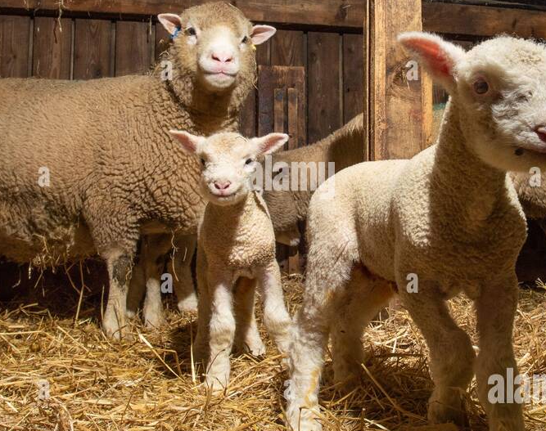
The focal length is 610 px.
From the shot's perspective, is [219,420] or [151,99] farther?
[151,99]

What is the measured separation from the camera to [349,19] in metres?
5.41

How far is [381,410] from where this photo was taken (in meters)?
2.56

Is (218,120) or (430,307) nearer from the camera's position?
(430,307)

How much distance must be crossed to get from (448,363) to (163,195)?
8.14 ft

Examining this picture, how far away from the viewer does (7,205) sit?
444cm

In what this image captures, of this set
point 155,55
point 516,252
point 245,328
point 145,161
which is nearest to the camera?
point 516,252

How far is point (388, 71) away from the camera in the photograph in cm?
353

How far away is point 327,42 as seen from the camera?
17.9 feet

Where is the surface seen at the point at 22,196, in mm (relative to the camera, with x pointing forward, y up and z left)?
(4383, 135, 1783)

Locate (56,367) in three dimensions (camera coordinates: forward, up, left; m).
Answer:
(3.29, -0.82, 1.16)

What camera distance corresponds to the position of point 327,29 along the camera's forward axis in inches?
215

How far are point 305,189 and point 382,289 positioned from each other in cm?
254

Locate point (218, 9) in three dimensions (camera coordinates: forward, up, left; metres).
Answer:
(4.27, 1.45, 0.38)

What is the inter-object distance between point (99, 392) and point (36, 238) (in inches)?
74.4

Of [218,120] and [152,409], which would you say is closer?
[152,409]

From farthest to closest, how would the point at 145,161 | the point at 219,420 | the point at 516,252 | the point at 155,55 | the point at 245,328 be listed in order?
the point at 155,55 > the point at 145,161 > the point at 245,328 > the point at 219,420 > the point at 516,252

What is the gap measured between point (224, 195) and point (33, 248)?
7.64ft

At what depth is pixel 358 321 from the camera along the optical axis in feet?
9.09

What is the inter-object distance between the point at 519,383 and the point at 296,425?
881 mm

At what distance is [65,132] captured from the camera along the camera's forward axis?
4365 millimetres

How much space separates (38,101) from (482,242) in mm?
3649

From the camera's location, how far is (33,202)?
4.37 meters
